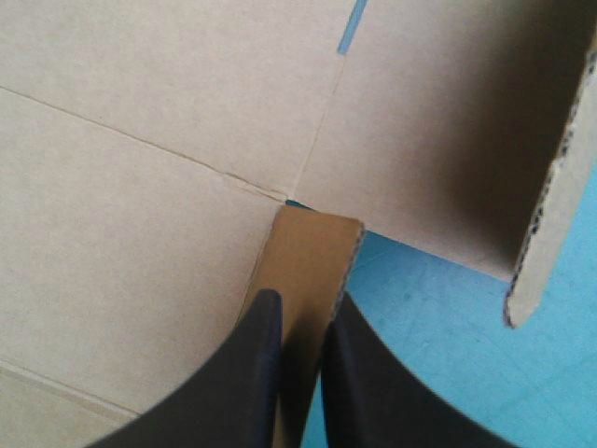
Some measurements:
Of the two, the spot at 560,415 and the spot at 174,428, the farther is the spot at 560,415.
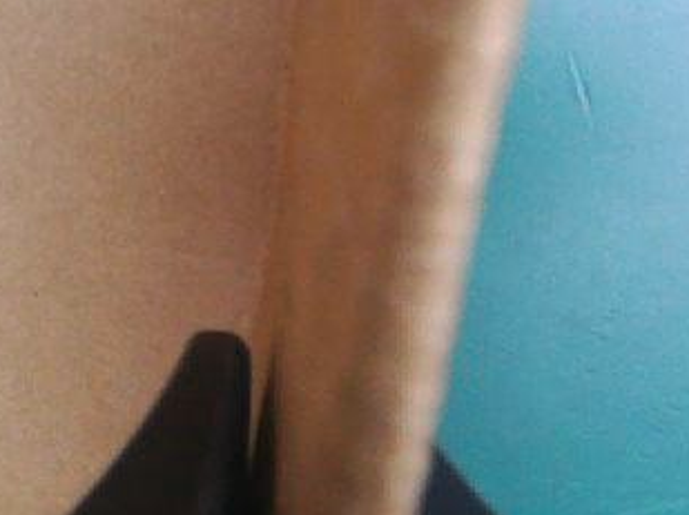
Of the two, the spot at 685,210 and the spot at 94,513, the farther is the spot at 685,210.
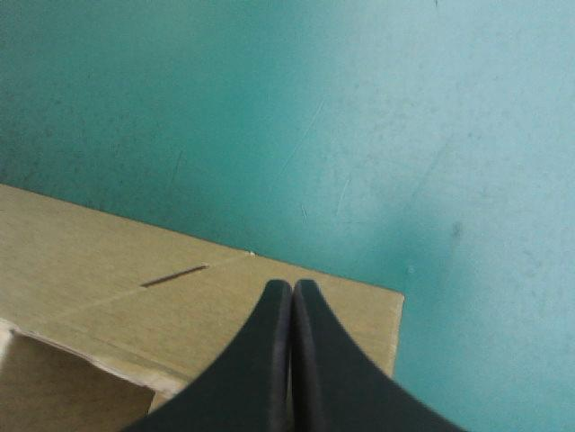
Of the two, the spot at 518,264 and the spot at 301,81, the farther is the spot at 301,81.
